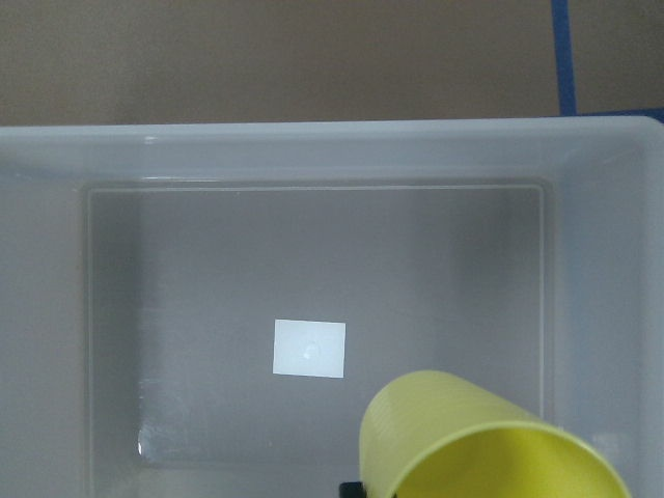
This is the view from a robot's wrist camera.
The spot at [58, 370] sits 30 centimeters from the camera.
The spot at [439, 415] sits 18 centimeters from the camera.
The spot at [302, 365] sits 30 centimeters from the camera.
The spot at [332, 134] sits 22 centimeters from the camera.
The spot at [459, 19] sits 30 centimeters from the camera.
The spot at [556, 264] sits 30 centimeters from the camera.
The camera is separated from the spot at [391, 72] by 30 centimeters.
